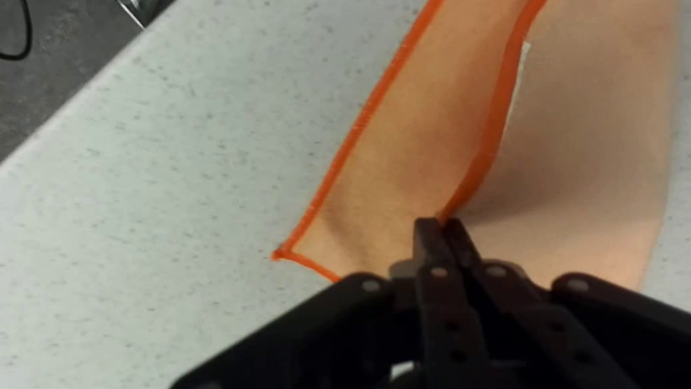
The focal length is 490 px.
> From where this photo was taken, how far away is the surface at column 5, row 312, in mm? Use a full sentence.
Relative to the camera, the surface at column 5, row 312 sits at a depth of 255 millimetres.
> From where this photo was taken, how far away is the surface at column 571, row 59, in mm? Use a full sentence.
Relative to the camera, the surface at column 571, row 59 sits at a depth of 236 millimetres.
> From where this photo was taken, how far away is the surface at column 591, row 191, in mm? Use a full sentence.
Relative to the camera, the surface at column 591, row 191 sits at a depth of 268 millimetres.
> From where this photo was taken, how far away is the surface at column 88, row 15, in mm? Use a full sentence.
Relative to the camera, the surface at column 88, row 15 sits at a depth of 1003 millimetres.
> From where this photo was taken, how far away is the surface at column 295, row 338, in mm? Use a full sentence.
Relative to the camera, the surface at column 295, row 338 sits at a depth of 101 millimetres.
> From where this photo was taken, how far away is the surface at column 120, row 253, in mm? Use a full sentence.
Relative to the camera, the surface at column 120, row 253 sits at a depth of 252 millimetres.
